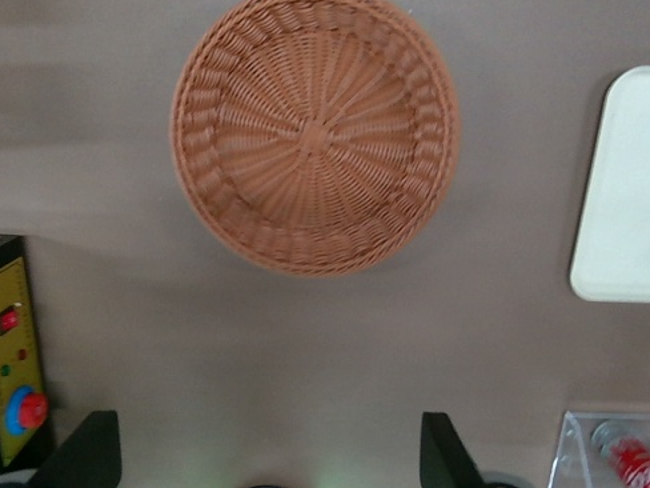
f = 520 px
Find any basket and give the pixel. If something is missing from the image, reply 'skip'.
(316, 127)

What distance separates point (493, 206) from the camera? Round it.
Point (493, 206) has a depth from the camera of 60 centimeters.

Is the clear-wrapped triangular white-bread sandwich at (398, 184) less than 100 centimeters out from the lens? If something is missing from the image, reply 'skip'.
skip

